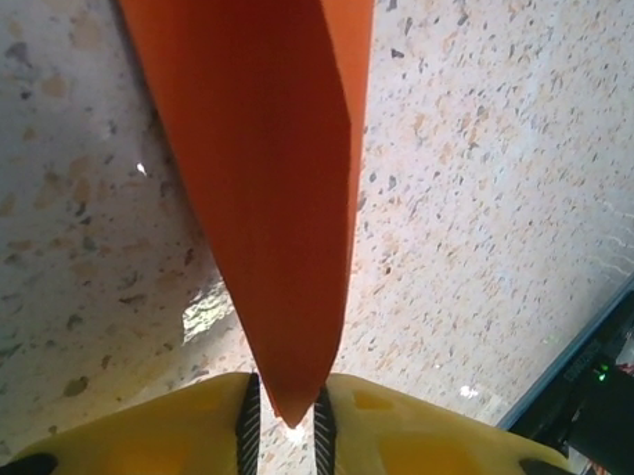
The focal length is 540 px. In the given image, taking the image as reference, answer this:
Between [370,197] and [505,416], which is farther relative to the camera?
[505,416]

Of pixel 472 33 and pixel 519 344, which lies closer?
pixel 472 33

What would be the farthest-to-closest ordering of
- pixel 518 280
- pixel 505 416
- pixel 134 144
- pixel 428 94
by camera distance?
1. pixel 505 416
2. pixel 518 280
3. pixel 428 94
4. pixel 134 144

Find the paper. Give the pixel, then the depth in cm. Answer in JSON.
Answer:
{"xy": [252, 76], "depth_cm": 6.3}

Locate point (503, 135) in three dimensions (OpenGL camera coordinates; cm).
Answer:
(5.0, 2.8, -14.7)

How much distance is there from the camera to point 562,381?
361 mm

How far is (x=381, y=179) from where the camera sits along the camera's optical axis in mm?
114

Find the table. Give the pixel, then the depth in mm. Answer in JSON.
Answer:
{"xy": [501, 146], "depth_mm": 149}

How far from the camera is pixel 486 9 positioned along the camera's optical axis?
11.3cm

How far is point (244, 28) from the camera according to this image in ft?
0.20

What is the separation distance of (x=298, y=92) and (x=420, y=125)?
57mm

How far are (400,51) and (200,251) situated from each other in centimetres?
5.2

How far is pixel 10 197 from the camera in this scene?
60mm

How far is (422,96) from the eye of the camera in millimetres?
111

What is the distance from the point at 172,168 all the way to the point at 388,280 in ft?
0.25

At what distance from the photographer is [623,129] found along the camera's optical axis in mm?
227

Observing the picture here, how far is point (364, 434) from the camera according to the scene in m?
0.07

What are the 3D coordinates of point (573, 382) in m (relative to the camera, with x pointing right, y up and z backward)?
(0.165, -0.093, -0.364)

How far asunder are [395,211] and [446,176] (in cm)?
2.0
